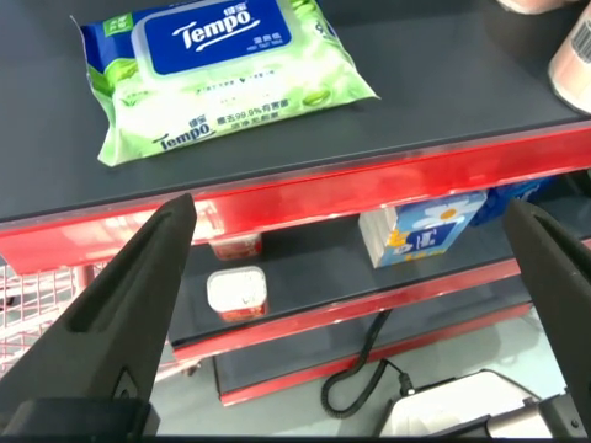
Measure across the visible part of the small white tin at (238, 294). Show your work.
Real size ≈ 8.8 cm
Opposite edges: (206, 299), (266, 291)
Size in pixels = √((266 − 206)² + (299 − 291)²) = 61 px
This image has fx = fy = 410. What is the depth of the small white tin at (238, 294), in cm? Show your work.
Depth = focal length × real size ÷ size in pixels = 410 × 8.8 ÷ 61 = 59.1 cm
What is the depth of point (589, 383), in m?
0.085
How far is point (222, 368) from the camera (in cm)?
100.8
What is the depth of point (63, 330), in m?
0.076
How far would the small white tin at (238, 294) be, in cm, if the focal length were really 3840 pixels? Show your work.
Depth = focal length × real size ÷ size in pixels = 3840 × 8.8 ÷ 61 = 554.0 cm
